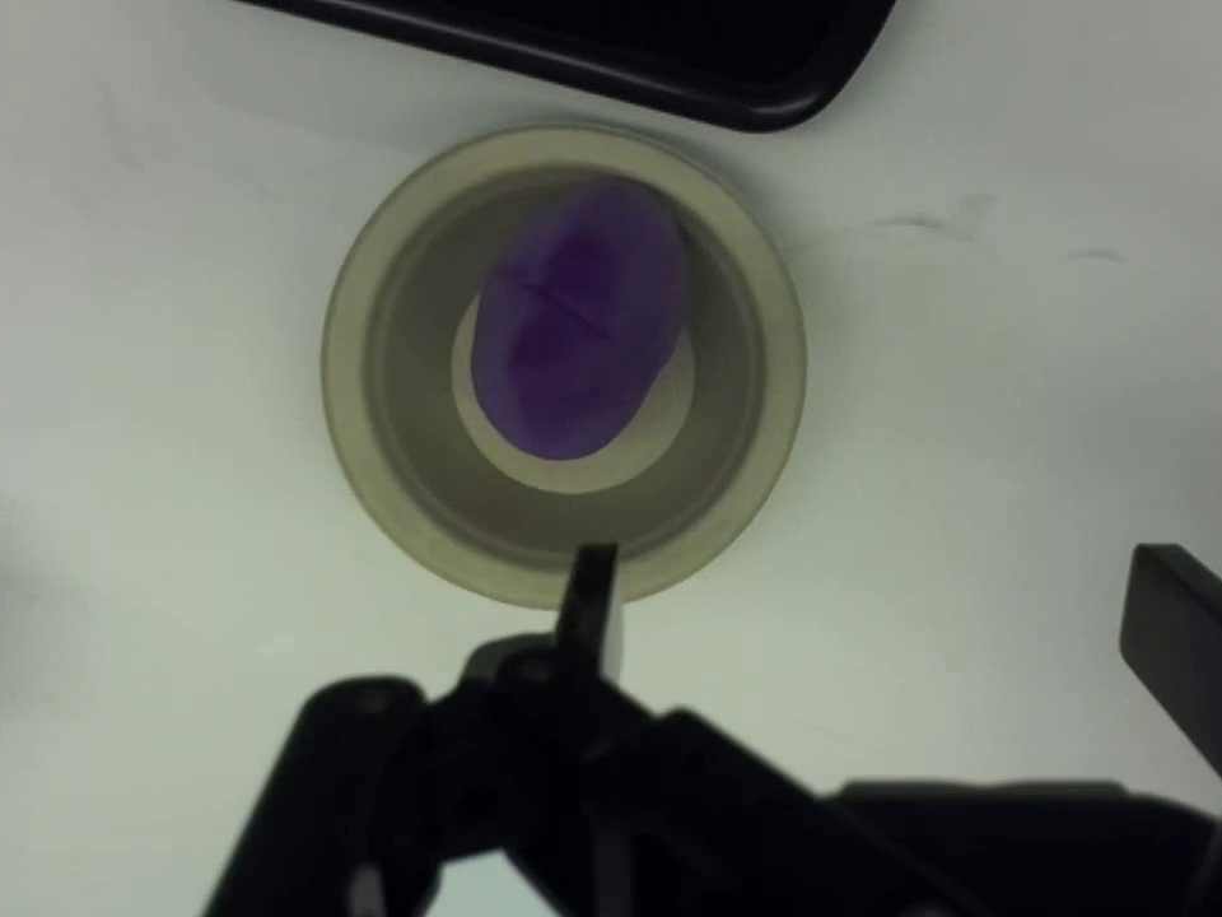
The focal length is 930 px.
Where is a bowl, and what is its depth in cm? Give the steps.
Pixel: (777, 381)
Endpoints: (322, 385), (805, 346)
Apparent size = sqrt((805 - 322)^2 + (385 - 346)^2) = 485 px
Physical size ≈ 15.7 cm
Distance from the camera = focal length * physical size / apparent size = 930 * 15.7 / 485 = 30.1 cm
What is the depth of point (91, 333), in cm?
33.3
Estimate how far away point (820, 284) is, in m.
0.345
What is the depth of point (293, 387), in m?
0.337
